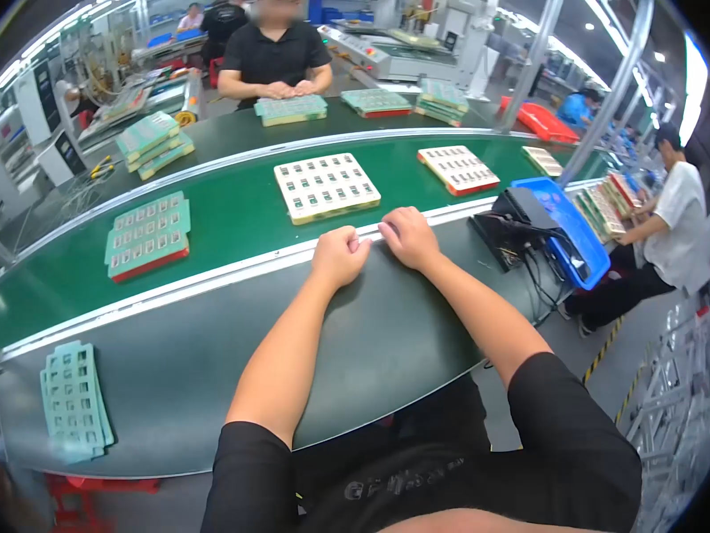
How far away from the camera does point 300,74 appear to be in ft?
3.197

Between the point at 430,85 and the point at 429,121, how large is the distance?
0.552ft

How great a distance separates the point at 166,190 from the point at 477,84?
138.4 centimetres

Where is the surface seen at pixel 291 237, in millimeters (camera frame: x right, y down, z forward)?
(-129, -60, 543)

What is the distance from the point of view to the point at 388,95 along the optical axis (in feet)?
2.737

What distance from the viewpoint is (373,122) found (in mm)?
793

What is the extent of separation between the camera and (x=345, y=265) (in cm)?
41.4

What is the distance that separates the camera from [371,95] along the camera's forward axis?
32.55 inches

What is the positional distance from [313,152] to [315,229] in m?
0.269

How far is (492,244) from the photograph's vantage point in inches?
22.73

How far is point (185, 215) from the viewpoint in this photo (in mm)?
487

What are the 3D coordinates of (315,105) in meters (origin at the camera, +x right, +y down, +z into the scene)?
(-0.117, -0.503, 0.739)

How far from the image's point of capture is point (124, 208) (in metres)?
0.463

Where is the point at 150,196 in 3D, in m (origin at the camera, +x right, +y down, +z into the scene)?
(-0.486, -0.170, 0.499)

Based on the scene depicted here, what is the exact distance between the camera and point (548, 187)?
0.736 m
